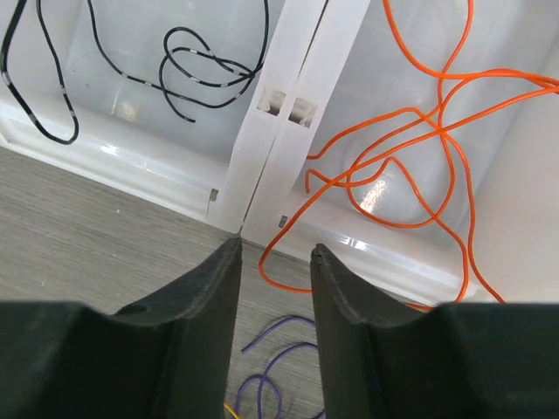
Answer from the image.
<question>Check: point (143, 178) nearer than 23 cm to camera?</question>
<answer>yep</answer>
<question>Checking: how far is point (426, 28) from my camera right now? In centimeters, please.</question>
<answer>roughly 16.3 cm</answer>
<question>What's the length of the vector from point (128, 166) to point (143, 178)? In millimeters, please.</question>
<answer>roughly 7 mm</answer>
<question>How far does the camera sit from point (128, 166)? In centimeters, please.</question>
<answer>roughly 13.4 cm</answer>
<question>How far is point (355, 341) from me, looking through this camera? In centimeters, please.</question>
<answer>roughly 6.3 cm</answer>
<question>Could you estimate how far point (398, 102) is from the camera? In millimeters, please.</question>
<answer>roughly 170 mm</answer>
